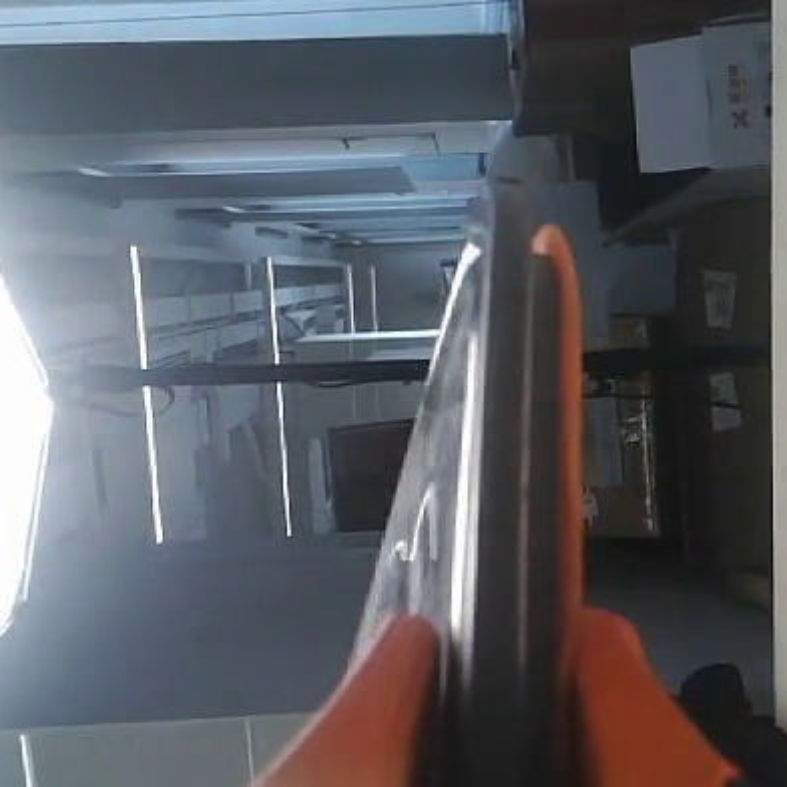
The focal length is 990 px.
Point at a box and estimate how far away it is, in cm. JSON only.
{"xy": [701, 85], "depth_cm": 148.3}
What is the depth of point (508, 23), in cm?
211.0
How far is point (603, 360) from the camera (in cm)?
157.3
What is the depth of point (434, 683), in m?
0.098
